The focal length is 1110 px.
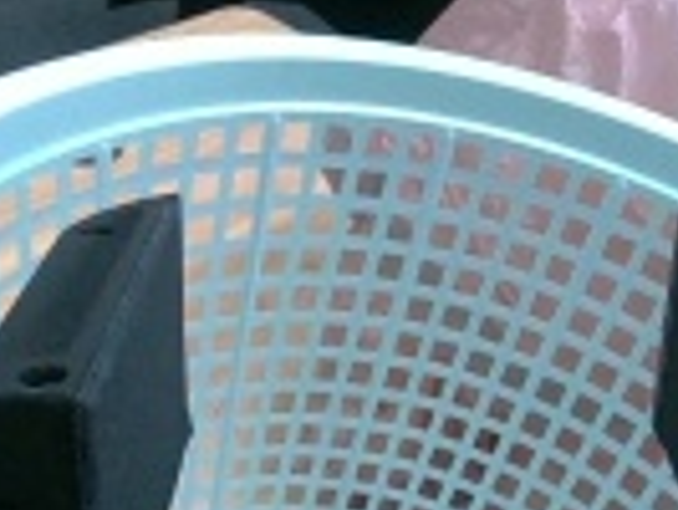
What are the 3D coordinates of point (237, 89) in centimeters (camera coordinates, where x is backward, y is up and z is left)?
(-25.5, 3.8, 2.4)

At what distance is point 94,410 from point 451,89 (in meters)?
0.20

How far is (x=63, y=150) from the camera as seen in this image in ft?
0.78

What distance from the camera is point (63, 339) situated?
0.260 feet

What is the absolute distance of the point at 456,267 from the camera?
0.872ft

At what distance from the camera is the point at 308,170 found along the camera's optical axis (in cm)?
26.4

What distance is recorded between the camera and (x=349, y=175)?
26.5 cm

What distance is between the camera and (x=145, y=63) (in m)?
0.25

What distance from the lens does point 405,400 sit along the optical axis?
278mm

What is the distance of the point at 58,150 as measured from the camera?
0.24 meters

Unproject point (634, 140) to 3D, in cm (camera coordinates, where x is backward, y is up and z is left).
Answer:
(-25.1, 2.6, -6.7)

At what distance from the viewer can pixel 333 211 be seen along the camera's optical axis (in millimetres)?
267

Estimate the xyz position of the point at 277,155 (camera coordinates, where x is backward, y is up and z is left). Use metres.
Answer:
(-0.260, 0.023, 0.014)
